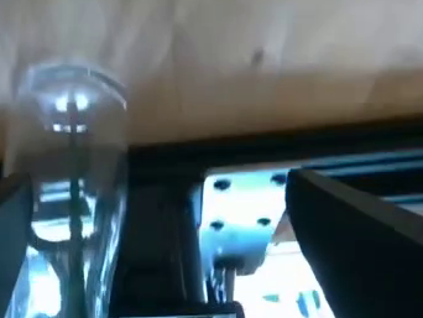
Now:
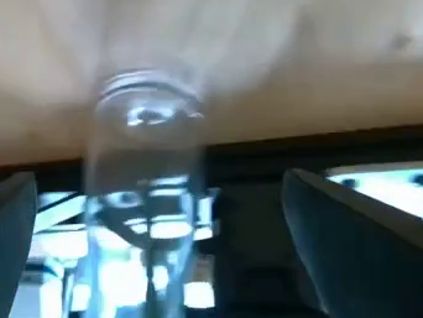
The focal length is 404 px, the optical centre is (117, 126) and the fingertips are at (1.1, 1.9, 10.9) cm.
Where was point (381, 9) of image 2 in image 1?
[240, 26]
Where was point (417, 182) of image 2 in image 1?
[275, 181]
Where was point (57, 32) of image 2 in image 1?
out of view
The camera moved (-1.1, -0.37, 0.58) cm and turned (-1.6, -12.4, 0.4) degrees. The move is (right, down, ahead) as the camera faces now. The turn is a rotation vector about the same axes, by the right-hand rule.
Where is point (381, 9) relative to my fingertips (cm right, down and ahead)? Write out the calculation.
Match in image 1: (240, 26)
Lens distortion: small, but the point shifts too little to triangulate reliably
Depth by eye ≈ 15.0 cm
Right of the camera ≈ 10.0 cm
Down from the camera ≈ -4.4 cm
From the fingertips = (right, down, depth) - fingertips = (10.0, -4.4, 15.0) - (1.1, 1.9, 10.9) = (8.9, -6.3, 4.1) cm
Between the fingers? no
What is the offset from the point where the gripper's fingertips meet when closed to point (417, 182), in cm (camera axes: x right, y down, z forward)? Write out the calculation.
Match in image 1: (275, 181)
Lens distortion: small, but the point shifts too little to triangulate reliably
Depth by eye ≈ 19.1 cm
Right of the camera ≈ 14.4 cm
Down from the camera ≈ 2.7 cm
From the fingertips = (right, down, depth) - fingertips = (14.4, 2.7, 19.1) - (1.1, 1.9, 10.9) = (13.3, 0.8, 8.2) cm
Between the fingers? no
